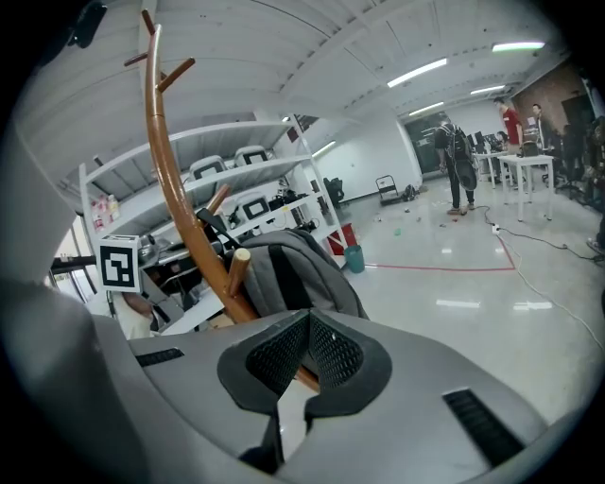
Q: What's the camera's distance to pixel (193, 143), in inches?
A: around 31.8 in
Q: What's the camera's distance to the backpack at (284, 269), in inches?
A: around 6.9 in
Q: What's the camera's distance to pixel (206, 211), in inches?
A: around 7.3 in
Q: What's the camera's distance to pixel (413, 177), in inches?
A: around 131.0 in
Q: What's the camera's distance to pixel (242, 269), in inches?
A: around 5.6 in
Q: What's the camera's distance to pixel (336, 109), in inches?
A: around 102.5 in
